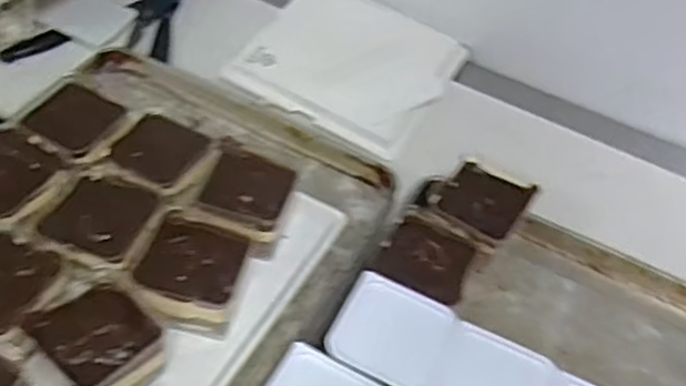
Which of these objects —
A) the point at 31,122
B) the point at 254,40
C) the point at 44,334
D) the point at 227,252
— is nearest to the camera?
the point at 44,334

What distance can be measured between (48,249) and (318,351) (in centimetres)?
24.8

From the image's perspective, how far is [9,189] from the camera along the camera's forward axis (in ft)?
2.20

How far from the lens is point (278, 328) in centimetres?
68.6

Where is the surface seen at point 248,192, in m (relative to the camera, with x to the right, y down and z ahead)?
(-0.091, 0.000, 0.711)

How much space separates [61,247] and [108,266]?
1.71 inches

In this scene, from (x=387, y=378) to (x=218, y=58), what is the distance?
0.52 meters

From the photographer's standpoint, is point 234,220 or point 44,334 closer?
point 44,334

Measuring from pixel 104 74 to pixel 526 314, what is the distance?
0.56 m

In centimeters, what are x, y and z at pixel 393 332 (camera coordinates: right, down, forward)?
(4.4, 12.1, 63.4)

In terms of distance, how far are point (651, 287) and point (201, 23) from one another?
654mm

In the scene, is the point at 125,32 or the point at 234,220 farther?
the point at 125,32

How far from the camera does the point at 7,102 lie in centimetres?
85.6

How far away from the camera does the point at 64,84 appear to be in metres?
0.78

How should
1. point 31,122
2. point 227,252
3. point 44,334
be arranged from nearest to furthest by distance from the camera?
1. point 44,334
2. point 227,252
3. point 31,122

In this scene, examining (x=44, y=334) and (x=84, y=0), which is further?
(x=84, y=0)

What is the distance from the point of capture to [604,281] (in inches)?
30.76

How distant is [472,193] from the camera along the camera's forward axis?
772 millimetres

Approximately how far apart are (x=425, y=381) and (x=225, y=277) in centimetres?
19.3

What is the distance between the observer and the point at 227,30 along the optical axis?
1.00 metres

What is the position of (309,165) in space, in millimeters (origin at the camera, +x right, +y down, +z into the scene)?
(-37, -29, 806)

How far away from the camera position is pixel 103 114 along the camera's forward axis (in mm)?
754

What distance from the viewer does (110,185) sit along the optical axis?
67.1 centimetres
